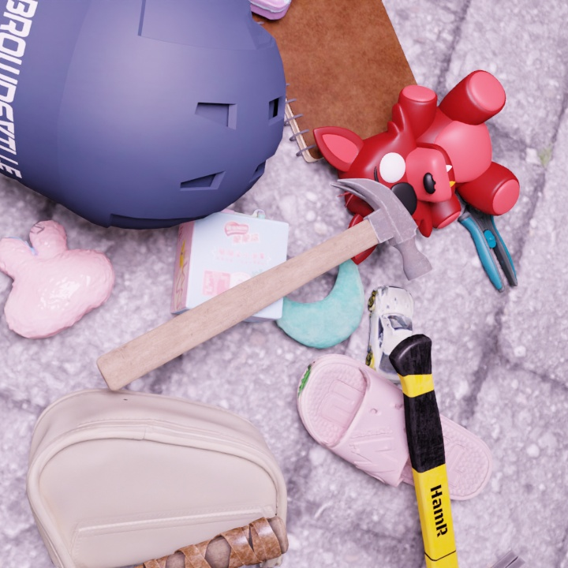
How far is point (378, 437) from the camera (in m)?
0.698
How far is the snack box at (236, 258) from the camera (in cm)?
70.0
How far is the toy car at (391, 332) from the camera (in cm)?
76.9
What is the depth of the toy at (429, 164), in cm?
75.6
